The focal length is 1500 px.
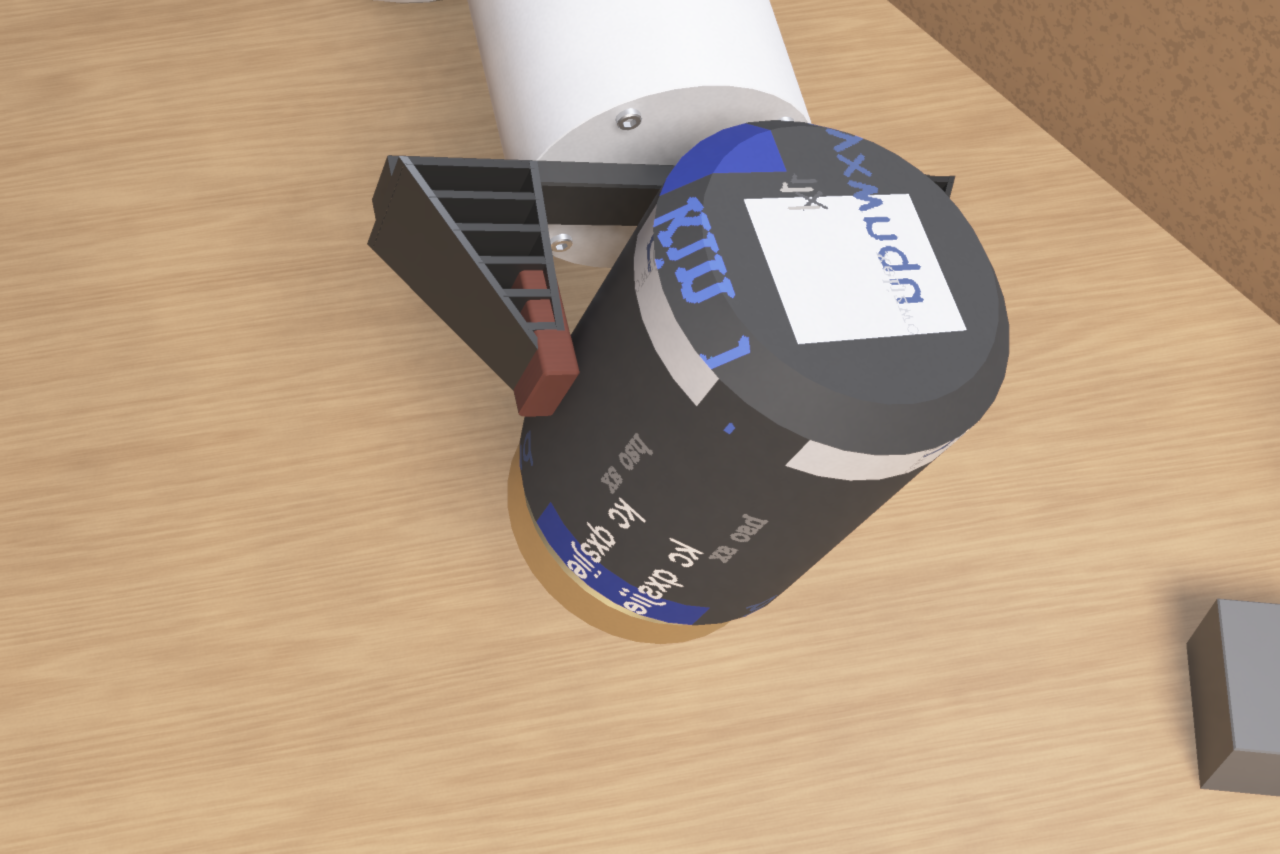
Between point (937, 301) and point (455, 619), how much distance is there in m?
0.25

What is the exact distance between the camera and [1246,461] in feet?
1.62

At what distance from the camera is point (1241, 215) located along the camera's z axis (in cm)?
51.1

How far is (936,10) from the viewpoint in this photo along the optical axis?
1.940ft

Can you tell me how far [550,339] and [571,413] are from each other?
1.4cm

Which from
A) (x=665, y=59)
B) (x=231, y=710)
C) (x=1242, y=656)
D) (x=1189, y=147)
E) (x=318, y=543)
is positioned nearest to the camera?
(x=665, y=59)

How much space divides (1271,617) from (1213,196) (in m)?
0.16

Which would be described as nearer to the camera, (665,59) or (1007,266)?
(665,59)

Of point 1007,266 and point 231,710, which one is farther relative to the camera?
point 1007,266

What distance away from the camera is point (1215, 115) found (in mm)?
497

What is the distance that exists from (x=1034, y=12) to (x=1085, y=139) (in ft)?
0.17

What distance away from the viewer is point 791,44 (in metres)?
0.60

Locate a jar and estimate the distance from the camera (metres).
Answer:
[755, 380], 0.234 metres

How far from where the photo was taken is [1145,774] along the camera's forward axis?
436 mm

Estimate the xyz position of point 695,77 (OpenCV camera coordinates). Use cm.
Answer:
(1.0, -6.6, 28.4)

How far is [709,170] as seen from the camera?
24.8cm

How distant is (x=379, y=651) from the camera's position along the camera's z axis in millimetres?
461

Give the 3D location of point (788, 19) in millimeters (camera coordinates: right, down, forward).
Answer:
(60, -165, 609)
